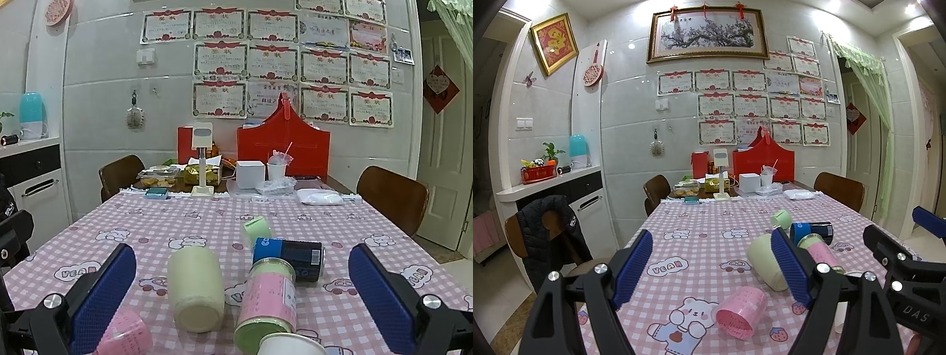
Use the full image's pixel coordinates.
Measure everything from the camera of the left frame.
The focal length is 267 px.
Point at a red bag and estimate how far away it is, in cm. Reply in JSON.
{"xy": [309, 151], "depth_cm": 116.7}
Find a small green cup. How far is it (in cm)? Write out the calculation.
Location: (257, 228)
Endpoints: (243, 238), (268, 224)
Size in the image = sqrt((268 - 243)^2 + (238 - 224)^2) = 29 px
Real size: about 5.7 cm
Depth = focal length * real size / size in the image = 267 * 5.7 / 29 = 52.5 cm
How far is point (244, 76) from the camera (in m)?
1.302
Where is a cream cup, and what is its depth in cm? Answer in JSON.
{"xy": [196, 289], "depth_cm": 29.0}
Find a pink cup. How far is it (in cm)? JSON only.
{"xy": [122, 343], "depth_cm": 20.9}
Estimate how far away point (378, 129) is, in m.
1.346
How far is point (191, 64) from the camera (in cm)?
129.1
